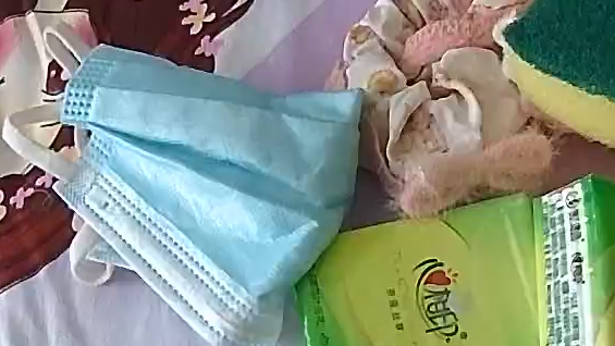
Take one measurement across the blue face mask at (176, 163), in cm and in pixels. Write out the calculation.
Physical span ≈ 6.1 cm
Opposite edges: (154, 288), (194, 70)
Span in the image = √((194 − 154)² + (288 − 70)²) = 222 px
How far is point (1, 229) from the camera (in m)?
0.21
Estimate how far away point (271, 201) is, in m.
0.16
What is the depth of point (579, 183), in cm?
14.9
